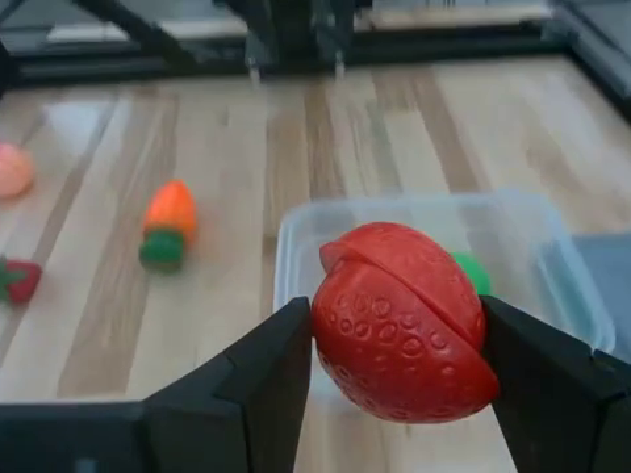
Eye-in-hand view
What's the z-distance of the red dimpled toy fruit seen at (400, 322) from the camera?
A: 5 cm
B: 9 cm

B

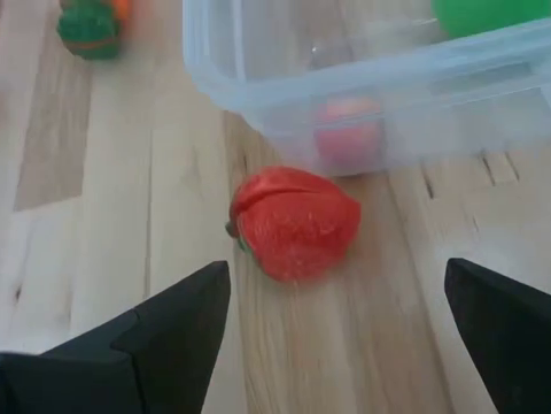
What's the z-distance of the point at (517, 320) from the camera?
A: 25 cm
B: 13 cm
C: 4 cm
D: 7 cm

D

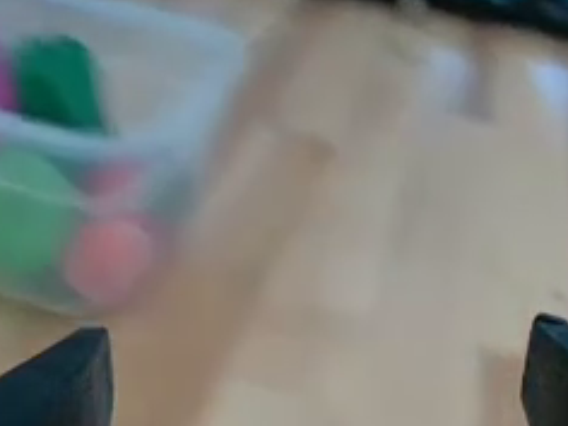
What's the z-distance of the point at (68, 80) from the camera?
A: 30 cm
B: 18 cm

A

